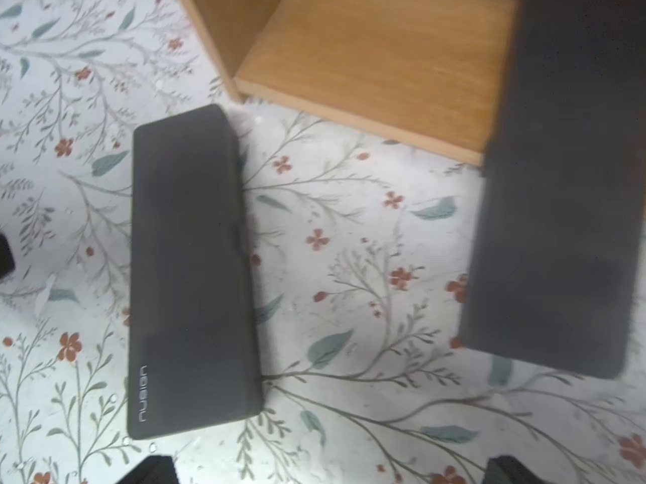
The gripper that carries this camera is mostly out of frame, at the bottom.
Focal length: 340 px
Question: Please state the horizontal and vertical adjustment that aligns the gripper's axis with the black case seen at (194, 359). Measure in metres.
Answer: 0.078 left, 0.032 down

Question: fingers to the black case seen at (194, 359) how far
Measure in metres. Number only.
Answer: 0.125

